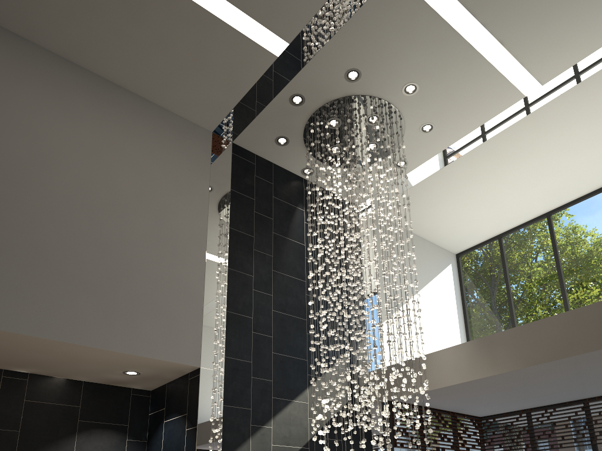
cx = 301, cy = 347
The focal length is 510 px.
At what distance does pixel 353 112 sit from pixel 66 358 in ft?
14.3

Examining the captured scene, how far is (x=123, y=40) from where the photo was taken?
17.1ft

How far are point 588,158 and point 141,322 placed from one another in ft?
21.1

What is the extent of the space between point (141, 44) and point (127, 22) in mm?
262

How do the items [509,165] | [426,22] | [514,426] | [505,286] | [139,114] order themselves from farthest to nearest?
[505,286]
[514,426]
[509,165]
[139,114]
[426,22]

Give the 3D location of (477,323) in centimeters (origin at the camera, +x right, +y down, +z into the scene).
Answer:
(313, -41, 898)

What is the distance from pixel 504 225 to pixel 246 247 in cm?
484

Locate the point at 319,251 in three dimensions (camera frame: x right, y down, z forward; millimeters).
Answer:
(217, -1128, 5941)

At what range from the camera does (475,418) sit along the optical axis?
8396 millimetres

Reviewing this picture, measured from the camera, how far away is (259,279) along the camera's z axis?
6341mm

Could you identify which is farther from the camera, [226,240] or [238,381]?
[226,240]

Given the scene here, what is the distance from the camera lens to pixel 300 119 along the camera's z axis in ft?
20.7

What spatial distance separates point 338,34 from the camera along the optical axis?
5.21 meters

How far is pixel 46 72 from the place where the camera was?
5.24 metres

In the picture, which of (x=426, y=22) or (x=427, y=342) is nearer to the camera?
(x=426, y=22)

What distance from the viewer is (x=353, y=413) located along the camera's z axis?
6.77 metres

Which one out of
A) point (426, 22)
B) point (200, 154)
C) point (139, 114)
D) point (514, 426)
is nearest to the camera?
point (426, 22)

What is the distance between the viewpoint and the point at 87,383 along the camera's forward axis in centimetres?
595

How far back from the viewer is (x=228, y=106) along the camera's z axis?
609cm

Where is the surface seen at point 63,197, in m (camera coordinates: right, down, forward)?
(-2.34, -1.48, 5.01)

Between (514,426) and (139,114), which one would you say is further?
(514,426)

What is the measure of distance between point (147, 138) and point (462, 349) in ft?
14.9

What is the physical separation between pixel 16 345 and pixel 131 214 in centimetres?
178
